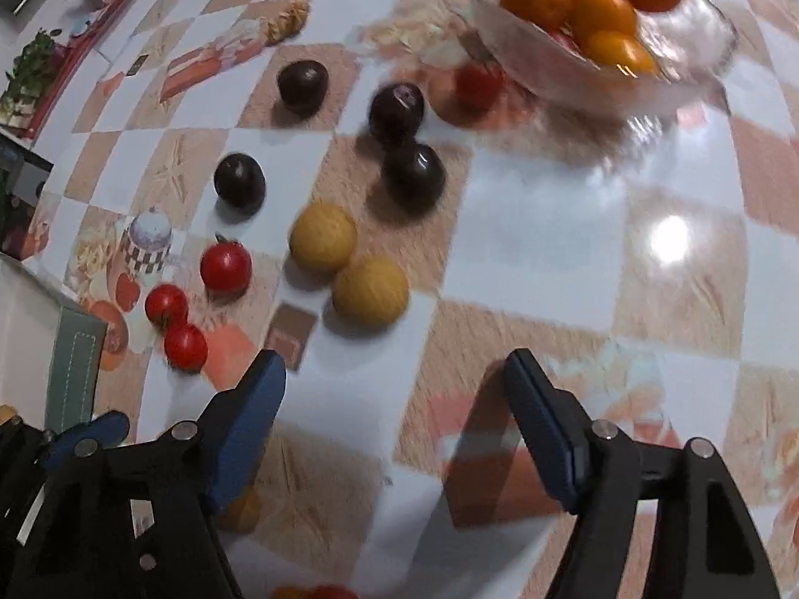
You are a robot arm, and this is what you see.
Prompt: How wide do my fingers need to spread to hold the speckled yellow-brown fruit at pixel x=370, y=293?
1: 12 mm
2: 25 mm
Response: 2: 25 mm

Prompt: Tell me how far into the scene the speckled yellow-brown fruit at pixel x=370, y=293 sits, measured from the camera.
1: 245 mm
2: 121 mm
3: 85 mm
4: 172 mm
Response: 2: 121 mm

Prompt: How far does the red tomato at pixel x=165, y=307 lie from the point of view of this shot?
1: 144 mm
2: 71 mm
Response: 1: 144 mm

